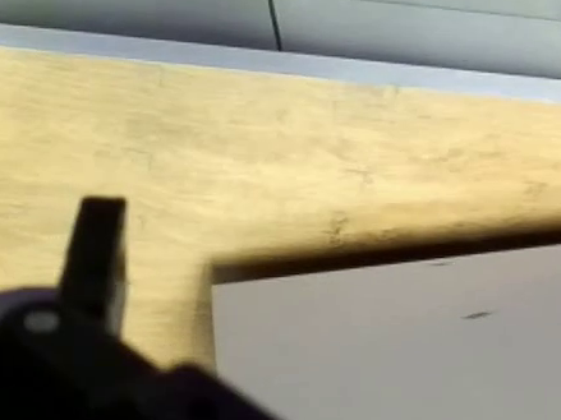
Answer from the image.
So how far is the spot at [3, 202] from the spot at [322, 300] in centimeters? Round it. Write numbers in words.
twenty-four centimetres

checking depth order, the spot at [376, 338] or the spot at [385, 12] nearer the camera?
the spot at [376, 338]

Length of the straight line joining the spot at [376, 338] and the spot at [266, 328] in centimeters? Round it. Write numbers in words.
seven centimetres

More than 30 centimetres between the camera and the spot at [322, 300]?
yes

Please determine how far apart the spot at [21, 59] and the spot at [550, 208] are. (Unit: centimeters) Round it. Write numbers in words.
thirty-nine centimetres

